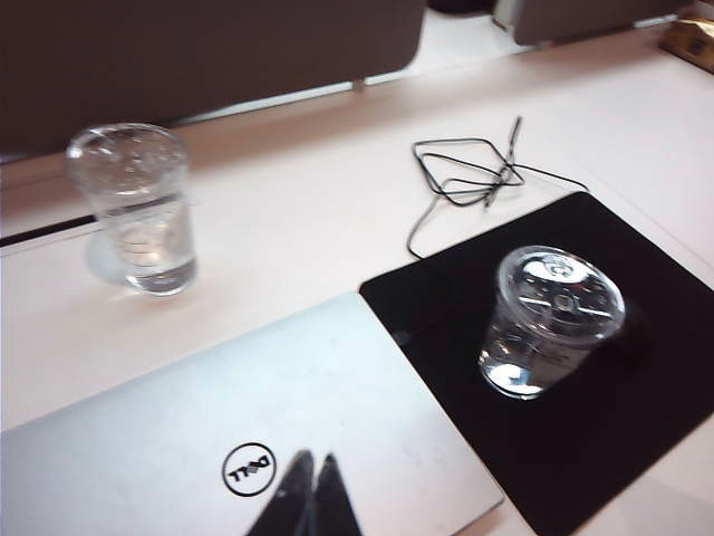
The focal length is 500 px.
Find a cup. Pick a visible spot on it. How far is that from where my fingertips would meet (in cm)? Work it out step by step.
Where the fingertips would meet: pixel (316, 472), depth: about 9.5 cm
Cup: pixel (127, 166), depth: about 40.9 cm
Ahead = object depth - fingertip depth = 40.9 - 9.5 = 31.4 cm
Right of the fingertips: about -18.3 cm
Down from the fingertips: about -12.0 cm
Straight-line distance = sqrt(ahead^2 + right^2 + down^2) = sqrt(31.4^2 + (-18.3)^2 + (-12.0)^2) = 38.3 cm
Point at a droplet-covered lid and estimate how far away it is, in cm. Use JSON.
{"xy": [556, 295], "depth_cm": 39.3}
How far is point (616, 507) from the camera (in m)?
0.414
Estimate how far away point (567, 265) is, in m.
0.414
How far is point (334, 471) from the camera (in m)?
0.394
